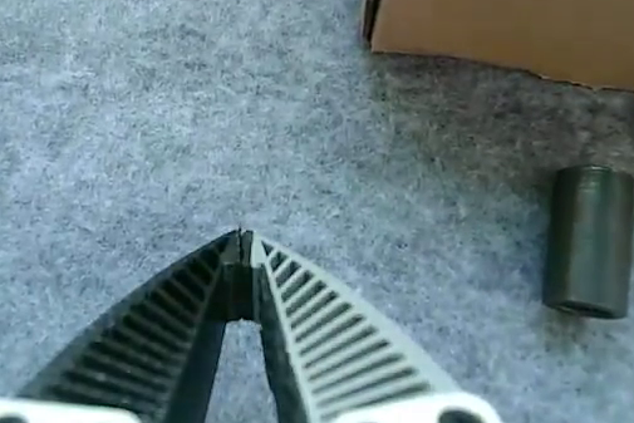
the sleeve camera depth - 12.9 centimetres
